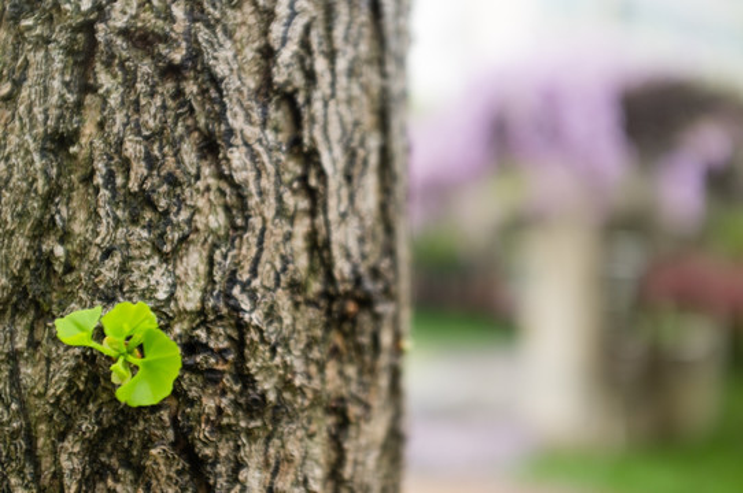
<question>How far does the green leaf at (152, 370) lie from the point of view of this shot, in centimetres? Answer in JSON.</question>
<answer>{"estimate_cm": 50.4}</answer>
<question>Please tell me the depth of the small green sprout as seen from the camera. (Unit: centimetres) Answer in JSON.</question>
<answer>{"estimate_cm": 50.3}</answer>
